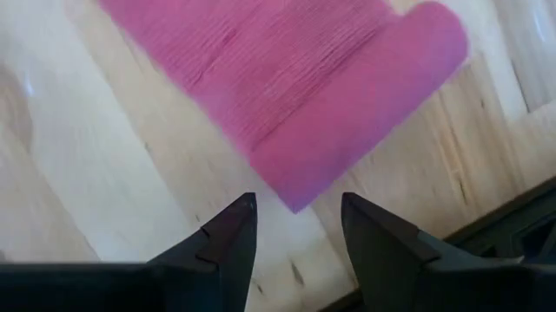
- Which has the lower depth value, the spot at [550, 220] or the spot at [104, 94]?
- The spot at [104, 94] is closest.
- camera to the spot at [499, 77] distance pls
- That's 0.149 m.
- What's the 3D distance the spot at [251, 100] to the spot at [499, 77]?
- I get 0.133 m.
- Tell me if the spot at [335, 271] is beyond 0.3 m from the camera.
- nope
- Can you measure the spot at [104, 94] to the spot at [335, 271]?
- Roughly 0.140 m.
